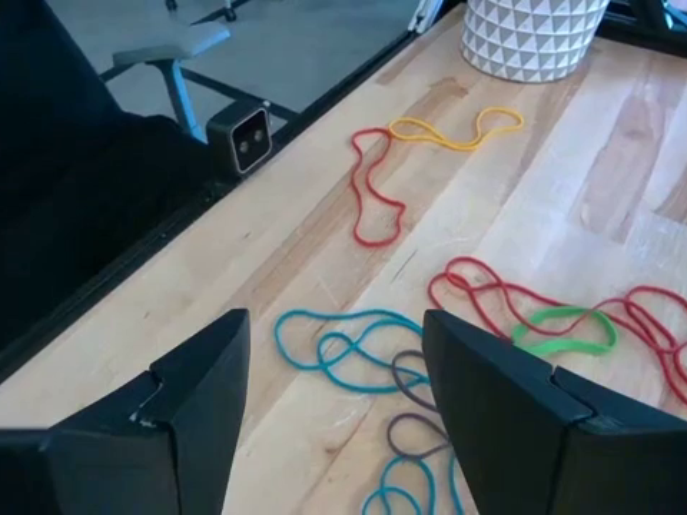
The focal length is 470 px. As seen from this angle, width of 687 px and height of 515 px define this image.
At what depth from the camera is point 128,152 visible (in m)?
0.630

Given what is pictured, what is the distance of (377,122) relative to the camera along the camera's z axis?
0.445 meters

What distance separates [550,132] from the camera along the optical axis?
44.4cm

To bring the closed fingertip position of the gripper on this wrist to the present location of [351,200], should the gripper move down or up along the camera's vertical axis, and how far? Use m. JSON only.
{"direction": "up", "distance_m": 0.063}

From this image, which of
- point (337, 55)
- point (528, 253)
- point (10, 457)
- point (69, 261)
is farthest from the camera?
point (337, 55)

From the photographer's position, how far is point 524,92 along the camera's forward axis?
48.9cm

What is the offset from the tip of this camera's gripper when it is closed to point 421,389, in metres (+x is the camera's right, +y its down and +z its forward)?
(0.044, 0.058, 0.164)

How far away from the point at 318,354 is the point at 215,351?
20.8 cm

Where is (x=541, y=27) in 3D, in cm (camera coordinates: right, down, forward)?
(18.5, -21.6, 45.2)

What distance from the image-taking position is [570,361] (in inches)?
11.45

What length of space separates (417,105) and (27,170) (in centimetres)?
50.4

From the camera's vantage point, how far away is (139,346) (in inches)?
11.01

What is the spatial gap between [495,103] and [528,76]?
55 mm

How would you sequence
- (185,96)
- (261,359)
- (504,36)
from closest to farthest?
(261,359) < (504,36) < (185,96)

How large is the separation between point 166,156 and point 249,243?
37.1 cm

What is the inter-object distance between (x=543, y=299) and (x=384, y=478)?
160 millimetres

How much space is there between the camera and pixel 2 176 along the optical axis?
0.562 metres

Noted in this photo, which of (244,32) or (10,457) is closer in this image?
(10,457)

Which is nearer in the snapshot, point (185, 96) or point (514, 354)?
point (514, 354)

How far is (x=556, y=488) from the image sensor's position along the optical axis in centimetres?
6.5

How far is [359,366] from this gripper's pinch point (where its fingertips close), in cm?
17.7

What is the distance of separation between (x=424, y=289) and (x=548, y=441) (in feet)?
0.838

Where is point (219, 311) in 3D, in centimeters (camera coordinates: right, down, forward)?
(-8.2, 3.5, 30.0)

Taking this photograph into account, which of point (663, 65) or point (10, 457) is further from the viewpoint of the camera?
point (663, 65)

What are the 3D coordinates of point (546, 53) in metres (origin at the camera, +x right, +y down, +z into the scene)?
(0.197, -0.200, 0.471)

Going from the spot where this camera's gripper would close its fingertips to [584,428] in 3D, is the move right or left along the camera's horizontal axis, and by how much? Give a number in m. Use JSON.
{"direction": "right", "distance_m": 0.029}

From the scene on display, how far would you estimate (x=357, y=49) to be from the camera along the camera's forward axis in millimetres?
2296
